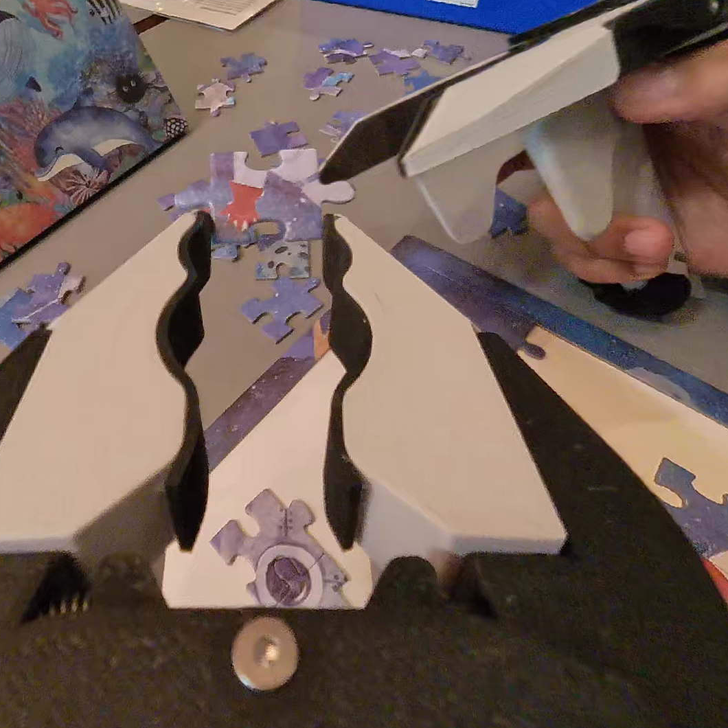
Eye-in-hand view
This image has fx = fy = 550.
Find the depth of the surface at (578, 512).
roughly 7.5 cm
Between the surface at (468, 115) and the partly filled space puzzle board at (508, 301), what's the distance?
roughly 14.5 cm
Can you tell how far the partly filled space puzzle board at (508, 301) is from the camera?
roughly 27.2 cm
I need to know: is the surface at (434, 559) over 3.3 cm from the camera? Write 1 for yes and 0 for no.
1
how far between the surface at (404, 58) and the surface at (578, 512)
roughly 39.9 cm
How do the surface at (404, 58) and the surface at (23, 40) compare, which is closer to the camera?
the surface at (23, 40)
